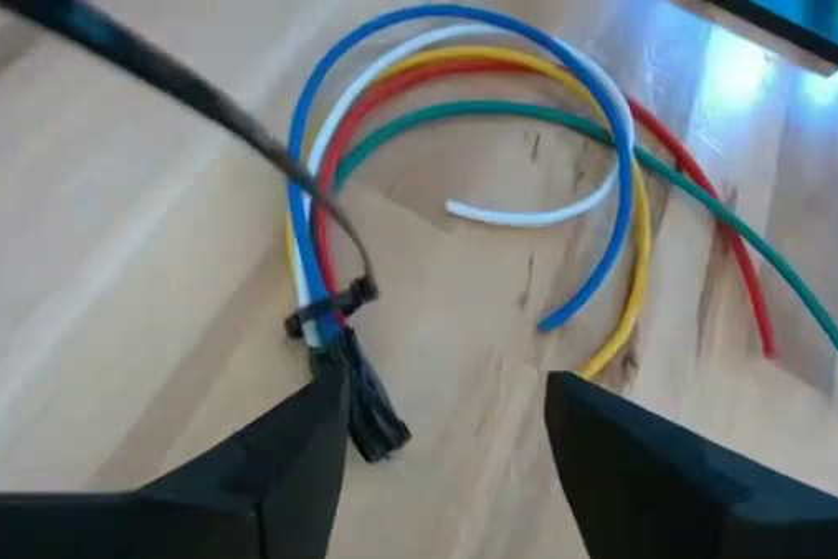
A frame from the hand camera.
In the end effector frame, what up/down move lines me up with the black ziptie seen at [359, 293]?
0.1 cm up.
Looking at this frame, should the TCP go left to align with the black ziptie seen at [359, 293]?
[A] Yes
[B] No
A
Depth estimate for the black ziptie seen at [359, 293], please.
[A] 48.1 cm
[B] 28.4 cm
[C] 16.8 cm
C
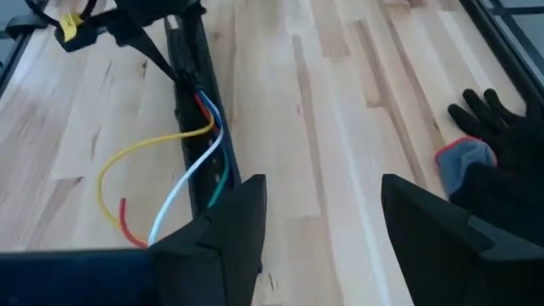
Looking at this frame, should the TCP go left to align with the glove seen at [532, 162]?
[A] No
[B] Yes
A
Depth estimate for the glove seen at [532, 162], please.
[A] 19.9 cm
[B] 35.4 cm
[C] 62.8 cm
B
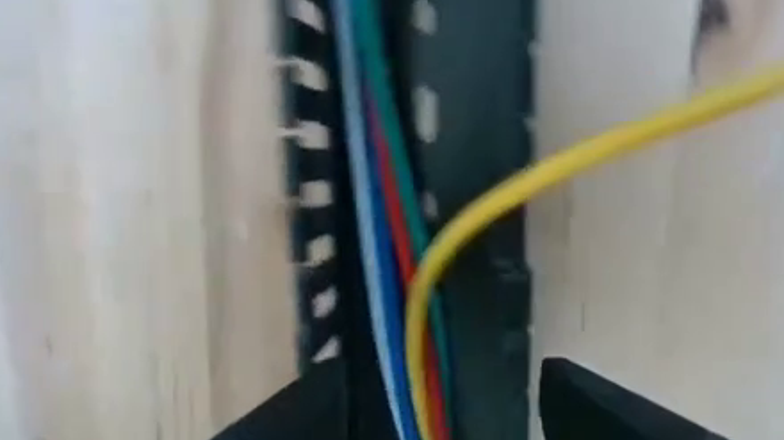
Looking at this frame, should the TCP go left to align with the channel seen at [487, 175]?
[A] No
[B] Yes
A
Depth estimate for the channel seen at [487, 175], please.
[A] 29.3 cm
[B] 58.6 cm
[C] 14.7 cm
C
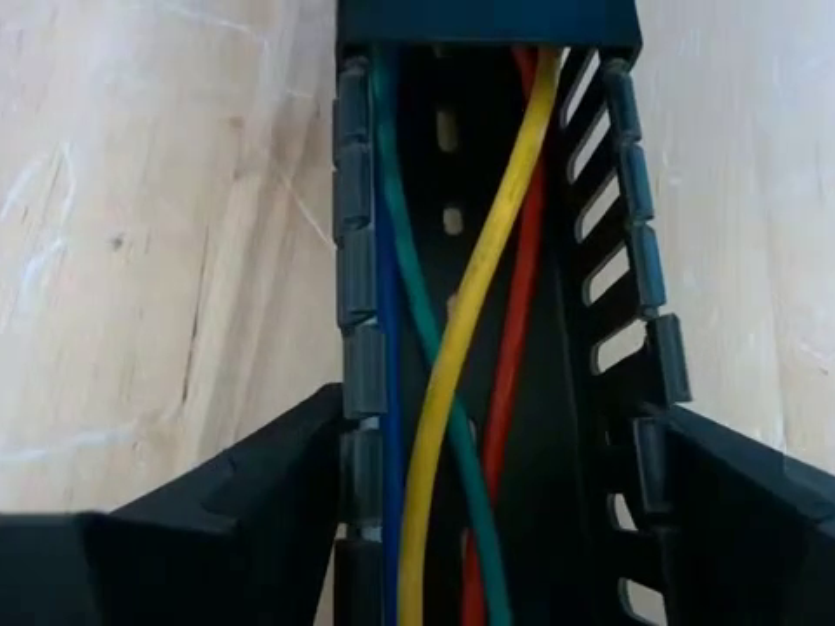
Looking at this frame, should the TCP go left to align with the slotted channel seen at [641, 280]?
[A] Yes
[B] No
B
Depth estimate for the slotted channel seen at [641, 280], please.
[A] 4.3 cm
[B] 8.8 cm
B
